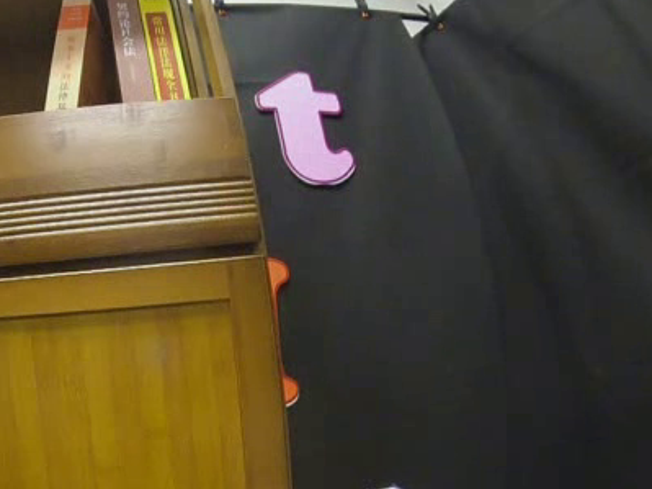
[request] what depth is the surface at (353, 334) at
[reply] 108cm
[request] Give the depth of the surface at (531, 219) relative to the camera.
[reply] 125cm
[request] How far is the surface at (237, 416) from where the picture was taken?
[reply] 41cm
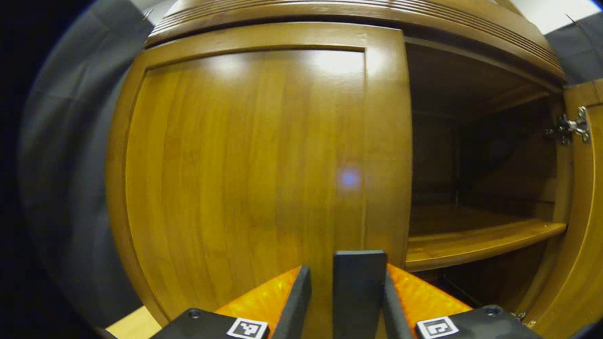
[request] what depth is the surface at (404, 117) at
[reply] 15cm
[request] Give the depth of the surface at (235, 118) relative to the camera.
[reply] 16cm
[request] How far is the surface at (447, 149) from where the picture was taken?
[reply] 51cm
